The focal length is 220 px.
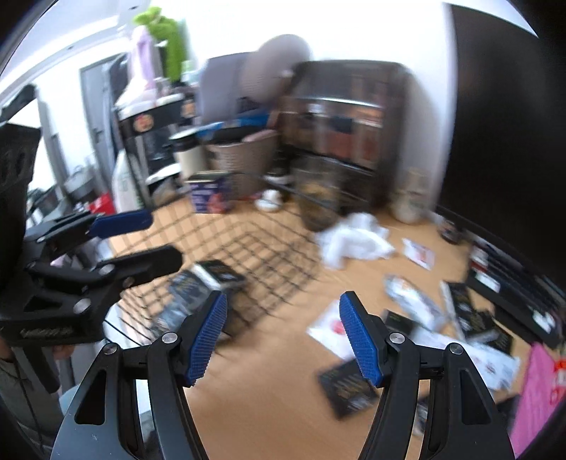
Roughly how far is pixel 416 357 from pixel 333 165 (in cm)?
34.5

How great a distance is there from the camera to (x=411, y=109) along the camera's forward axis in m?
0.333

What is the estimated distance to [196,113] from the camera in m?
0.472

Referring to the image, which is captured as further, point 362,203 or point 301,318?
point 362,203

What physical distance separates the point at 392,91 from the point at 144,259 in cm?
40.7

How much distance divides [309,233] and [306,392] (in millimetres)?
277

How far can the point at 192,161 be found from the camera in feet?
1.538

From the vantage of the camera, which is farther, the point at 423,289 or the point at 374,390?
the point at 423,289

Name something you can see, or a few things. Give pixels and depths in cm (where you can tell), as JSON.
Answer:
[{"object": "dark flat packet", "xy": [348, 389], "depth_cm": 17.3}, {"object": "basket", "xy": [248, 248], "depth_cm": 38.4}, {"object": "pink sheet", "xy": [534, 389]}]

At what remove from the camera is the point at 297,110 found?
391 millimetres

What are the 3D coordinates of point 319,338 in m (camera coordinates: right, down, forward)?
(0.047, 0.122, 0.244)

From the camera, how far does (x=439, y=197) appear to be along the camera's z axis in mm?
256

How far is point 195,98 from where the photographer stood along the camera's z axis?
45.1 centimetres

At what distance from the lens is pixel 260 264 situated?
1.149ft

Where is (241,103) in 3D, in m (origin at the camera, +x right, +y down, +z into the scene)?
(-0.098, -0.325, 0.446)

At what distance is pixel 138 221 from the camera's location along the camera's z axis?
157 mm

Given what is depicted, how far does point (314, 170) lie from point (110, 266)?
0.355 metres

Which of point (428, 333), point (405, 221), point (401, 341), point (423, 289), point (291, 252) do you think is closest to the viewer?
point (401, 341)
